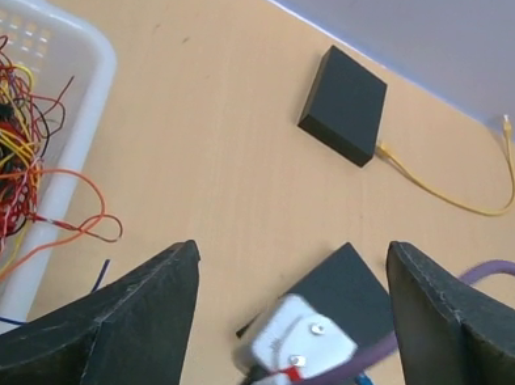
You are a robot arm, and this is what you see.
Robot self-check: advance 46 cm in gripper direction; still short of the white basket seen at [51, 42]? no
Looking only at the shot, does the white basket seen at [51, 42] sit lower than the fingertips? no
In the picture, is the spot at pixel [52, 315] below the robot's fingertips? yes
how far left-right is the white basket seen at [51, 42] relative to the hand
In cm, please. 18.7 cm left
